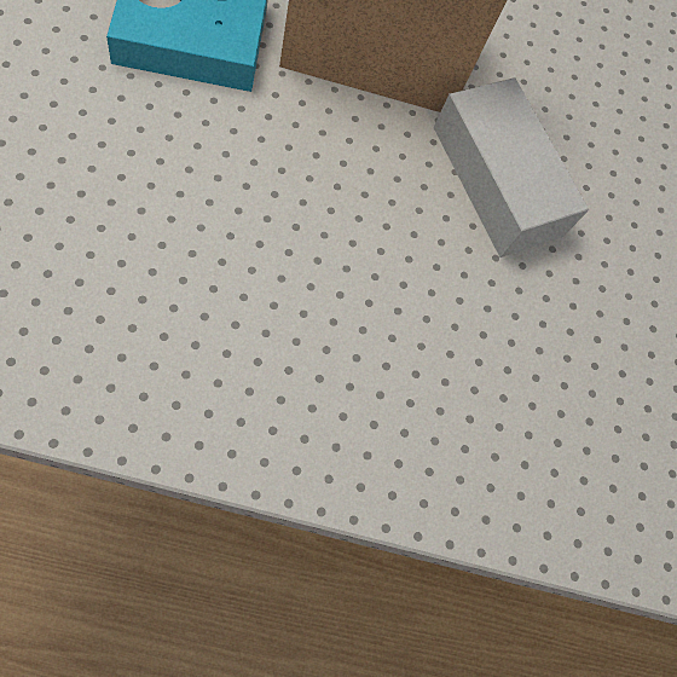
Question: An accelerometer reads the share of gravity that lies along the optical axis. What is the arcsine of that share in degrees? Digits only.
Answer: 67

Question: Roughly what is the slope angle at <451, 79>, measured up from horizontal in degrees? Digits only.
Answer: 90

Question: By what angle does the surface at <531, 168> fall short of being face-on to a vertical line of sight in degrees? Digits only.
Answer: 0

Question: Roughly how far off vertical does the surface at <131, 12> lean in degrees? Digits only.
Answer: 90

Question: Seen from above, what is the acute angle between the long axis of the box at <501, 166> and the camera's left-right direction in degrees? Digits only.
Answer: 67

